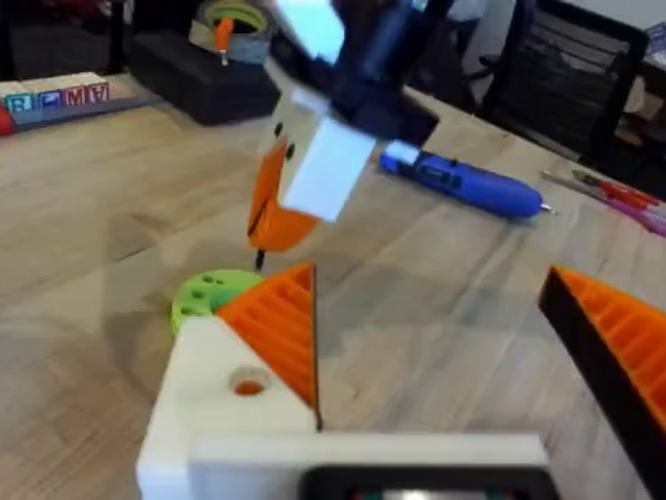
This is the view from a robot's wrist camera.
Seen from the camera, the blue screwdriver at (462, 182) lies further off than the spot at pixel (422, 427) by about 273 mm.
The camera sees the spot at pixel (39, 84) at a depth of 548 mm.
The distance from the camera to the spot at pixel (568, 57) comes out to 1669 mm.
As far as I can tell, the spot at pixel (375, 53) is 218 mm from the camera.
